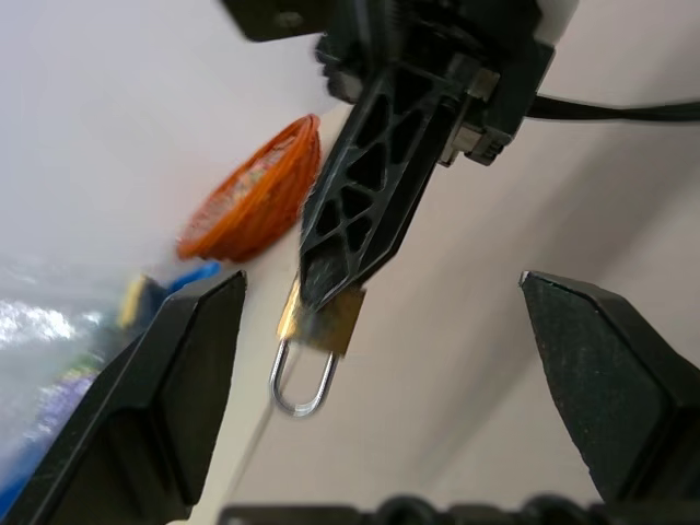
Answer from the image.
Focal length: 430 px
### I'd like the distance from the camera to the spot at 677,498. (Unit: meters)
About 0.063 meters

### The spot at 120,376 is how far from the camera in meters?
About 0.063 meters

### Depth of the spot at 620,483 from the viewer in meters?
About 0.070 meters

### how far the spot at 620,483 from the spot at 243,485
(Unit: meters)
About 0.257 meters

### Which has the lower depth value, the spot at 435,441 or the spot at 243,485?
The spot at 435,441

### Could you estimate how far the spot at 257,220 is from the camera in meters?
About 0.502 meters

